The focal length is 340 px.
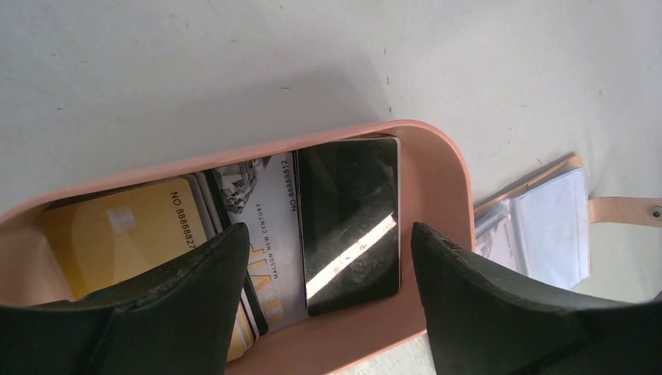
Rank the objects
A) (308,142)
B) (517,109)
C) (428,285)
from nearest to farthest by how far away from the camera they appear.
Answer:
(428,285) → (308,142) → (517,109)

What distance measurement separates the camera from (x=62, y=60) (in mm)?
127

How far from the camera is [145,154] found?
14.2 centimetres

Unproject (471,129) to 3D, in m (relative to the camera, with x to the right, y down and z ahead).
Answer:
(0.086, -0.036, 0.206)

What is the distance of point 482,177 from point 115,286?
0.203 m

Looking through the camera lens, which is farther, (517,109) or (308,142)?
(517,109)

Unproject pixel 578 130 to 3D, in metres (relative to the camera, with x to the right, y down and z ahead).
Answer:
(0.180, -0.043, 0.243)

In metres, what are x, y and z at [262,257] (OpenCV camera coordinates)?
(-0.033, 0.033, 0.160)

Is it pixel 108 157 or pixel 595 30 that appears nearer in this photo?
pixel 108 157

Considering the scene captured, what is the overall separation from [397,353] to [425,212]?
9.6cm

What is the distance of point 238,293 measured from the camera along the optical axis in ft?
0.434

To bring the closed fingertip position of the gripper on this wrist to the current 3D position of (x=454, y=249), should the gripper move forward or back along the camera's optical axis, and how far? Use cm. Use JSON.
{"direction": "back", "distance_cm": 4.3}

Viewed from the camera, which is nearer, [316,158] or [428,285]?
[428,285]

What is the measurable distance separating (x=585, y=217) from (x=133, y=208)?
0.951 feet

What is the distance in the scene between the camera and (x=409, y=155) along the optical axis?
0.579ft

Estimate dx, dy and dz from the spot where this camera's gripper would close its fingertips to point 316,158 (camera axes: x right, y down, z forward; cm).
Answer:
(-0.6, -3.2, 0.6)

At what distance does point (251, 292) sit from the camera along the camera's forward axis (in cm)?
15.8

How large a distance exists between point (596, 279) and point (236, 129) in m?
0.314

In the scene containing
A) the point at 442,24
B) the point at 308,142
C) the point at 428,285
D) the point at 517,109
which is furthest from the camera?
the point at 517,109

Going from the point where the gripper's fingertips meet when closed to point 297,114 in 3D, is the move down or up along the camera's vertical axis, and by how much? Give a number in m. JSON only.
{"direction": "up", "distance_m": 0.054}

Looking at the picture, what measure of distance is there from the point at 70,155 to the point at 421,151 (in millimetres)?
153

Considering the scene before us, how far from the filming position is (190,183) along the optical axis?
13.5 centimetres

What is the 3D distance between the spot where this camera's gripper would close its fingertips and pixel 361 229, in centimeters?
2.8

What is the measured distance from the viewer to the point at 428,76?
0.189m

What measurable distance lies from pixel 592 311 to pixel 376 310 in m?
0.138

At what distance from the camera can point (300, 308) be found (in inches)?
6.75

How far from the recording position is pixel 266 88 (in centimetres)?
15.7
